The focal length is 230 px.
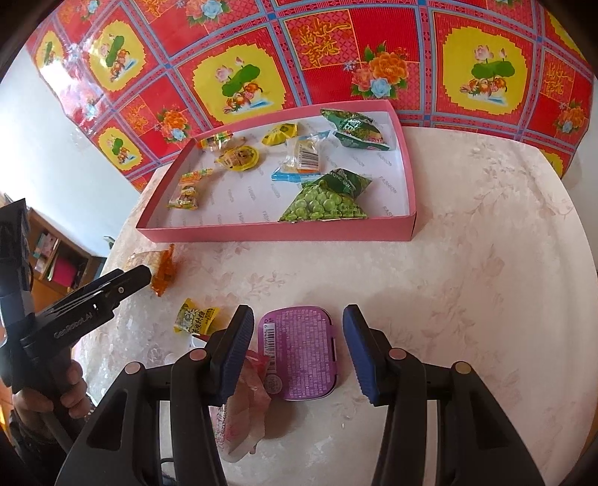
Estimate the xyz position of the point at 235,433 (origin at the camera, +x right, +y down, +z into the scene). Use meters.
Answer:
(-0.034, 0.097, 0.089)

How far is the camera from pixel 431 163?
186mm

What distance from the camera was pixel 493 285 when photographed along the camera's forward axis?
11.9cm

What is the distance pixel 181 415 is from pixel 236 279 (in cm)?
13.9

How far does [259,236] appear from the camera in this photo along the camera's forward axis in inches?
7.16

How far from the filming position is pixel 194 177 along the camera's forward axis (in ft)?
0.784

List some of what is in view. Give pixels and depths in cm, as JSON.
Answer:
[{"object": "tray", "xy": [277, 232], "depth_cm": 17.0}, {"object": "yellow candy", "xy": [196, 322], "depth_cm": 15.3}, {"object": "pea bag", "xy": [325, 202], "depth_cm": 14.5}, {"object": "pink wrapper", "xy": [243, 404], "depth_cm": 9.8}, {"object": "purple tin", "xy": [299, 353], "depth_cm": 12.4}]

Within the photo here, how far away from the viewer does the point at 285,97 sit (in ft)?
0.757

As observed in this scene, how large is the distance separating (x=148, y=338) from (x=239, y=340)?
15.7 centimetres

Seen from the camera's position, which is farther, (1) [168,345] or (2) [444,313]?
(1) [168,345]

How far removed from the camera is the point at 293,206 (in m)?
0.152

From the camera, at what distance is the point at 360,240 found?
0.163 metres

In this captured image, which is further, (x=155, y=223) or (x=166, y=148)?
(x=166, y=148)

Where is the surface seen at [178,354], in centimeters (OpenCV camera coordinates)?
(-10.3, 8.9, 16.1)

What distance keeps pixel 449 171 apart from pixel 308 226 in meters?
0.150

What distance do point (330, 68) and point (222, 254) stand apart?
0.223 meters

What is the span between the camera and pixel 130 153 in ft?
1.066
